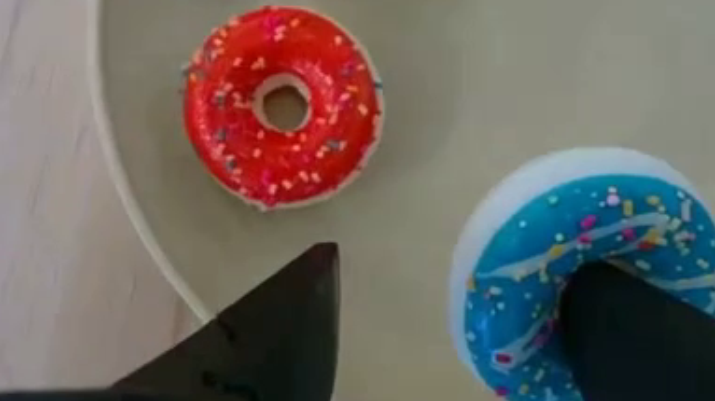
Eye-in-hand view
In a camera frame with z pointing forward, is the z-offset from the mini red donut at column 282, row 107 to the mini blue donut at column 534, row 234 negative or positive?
Negative.
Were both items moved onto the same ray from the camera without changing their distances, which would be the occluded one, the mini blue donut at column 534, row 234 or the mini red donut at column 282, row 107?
The mini red donut.
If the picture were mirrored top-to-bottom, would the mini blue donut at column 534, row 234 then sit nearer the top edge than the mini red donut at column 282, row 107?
Yes.
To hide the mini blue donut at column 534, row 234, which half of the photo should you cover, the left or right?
Right.
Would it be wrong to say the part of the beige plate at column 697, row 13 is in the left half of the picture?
Yes.
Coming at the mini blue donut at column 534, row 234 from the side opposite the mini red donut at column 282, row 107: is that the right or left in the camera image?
Right.
